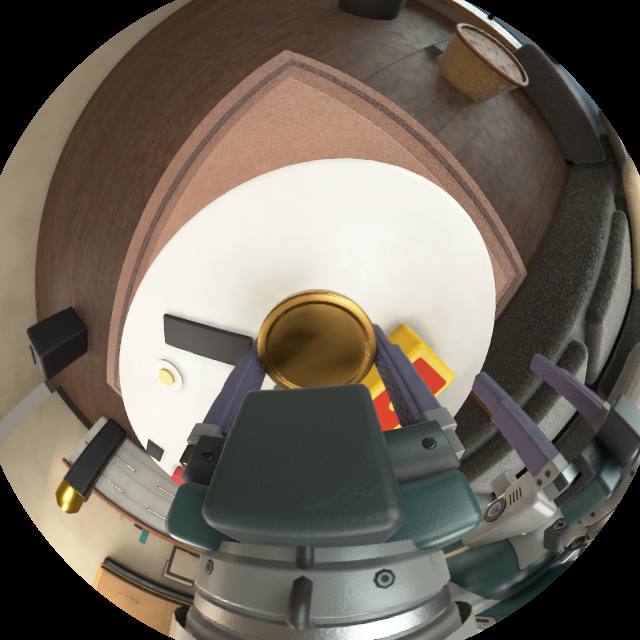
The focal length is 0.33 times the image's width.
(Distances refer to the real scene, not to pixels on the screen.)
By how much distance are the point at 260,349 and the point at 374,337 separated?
6.9 centimetres

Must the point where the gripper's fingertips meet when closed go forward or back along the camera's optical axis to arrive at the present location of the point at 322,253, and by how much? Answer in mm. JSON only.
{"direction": "forward", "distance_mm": 149}

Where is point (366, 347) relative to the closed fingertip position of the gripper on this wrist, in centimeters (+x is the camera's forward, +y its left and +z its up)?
(-4.1, -3.0, -0.2)

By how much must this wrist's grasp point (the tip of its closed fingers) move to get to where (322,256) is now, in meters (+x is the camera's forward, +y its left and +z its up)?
(0.151, -0.005, 0.114)

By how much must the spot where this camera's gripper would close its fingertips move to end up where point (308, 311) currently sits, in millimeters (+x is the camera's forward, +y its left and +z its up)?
(-49, 5, 20)

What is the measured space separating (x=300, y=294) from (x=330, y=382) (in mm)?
62

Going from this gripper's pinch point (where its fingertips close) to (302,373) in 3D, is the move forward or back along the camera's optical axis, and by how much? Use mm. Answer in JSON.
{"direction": "back", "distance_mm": 35}

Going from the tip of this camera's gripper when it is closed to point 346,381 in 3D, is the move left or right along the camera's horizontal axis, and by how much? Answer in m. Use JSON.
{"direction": "right", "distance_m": 0.019}

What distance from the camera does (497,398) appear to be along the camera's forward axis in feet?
0.353

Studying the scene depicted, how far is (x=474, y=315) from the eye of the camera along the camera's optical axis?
35.4 centimetres

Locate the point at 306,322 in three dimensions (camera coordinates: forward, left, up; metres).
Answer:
(0.121, 0.008, -0.001)

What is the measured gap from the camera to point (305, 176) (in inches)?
10.77

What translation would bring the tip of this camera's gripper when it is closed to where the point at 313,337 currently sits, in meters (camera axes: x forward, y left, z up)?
(-0.044, 0.003, 0.005)

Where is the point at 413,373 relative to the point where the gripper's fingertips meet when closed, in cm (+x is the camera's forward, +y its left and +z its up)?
(-7.1, -4.8, -1.2)

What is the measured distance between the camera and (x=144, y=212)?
63.2 centimetres

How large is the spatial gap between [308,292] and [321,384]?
0.205ft

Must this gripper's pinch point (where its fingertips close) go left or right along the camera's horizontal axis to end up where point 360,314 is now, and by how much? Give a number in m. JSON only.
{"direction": "right", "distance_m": 0.024}

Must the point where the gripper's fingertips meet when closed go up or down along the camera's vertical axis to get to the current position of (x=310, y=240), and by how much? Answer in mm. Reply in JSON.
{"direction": "up", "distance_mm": 137}

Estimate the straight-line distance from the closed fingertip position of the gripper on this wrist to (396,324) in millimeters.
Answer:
235

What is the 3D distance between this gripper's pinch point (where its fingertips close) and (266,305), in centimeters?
20.2
